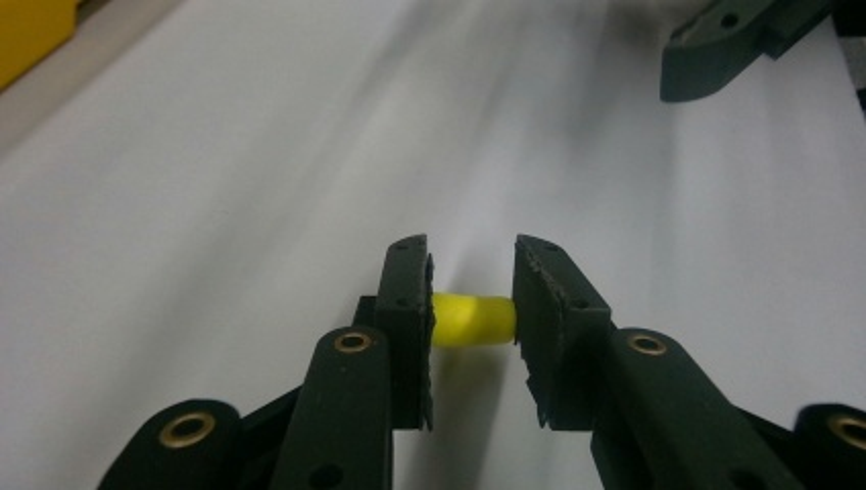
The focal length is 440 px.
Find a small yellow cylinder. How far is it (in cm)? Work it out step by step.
Position in the image: (470, 317)
Edge pixels: (473, 345), (475, 294)
Size in the image = √((475 − 473)² + (345 − 294)²) = 51 px
Actual size ≈ 1.0 cm
Depth = focal length × actual size ÷ size in the image = 440 × 1.0 ÷ 51 = 8.6 cm
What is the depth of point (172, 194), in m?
0.138
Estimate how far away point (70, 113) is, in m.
0.155
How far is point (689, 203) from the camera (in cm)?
14.6
